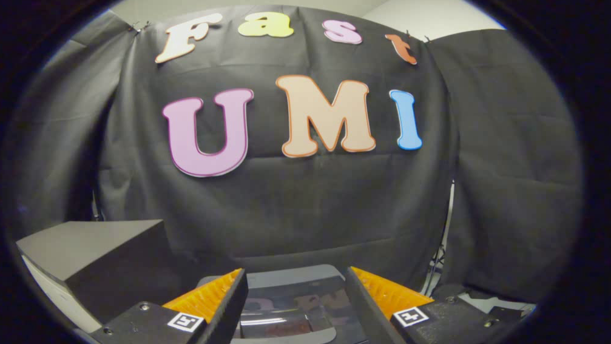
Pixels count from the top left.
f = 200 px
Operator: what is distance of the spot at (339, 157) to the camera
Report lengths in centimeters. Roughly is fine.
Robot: Roughly 64 cm.
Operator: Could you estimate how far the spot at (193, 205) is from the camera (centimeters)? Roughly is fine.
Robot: Close to 54 cm.
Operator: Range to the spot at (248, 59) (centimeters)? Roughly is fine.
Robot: Depth: 57 cm.
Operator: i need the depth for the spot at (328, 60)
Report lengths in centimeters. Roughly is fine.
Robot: Around 64 cm.
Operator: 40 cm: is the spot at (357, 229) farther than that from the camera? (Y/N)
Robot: Y
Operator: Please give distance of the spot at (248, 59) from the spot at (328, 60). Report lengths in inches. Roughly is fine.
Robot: Somewhere around 11 in.
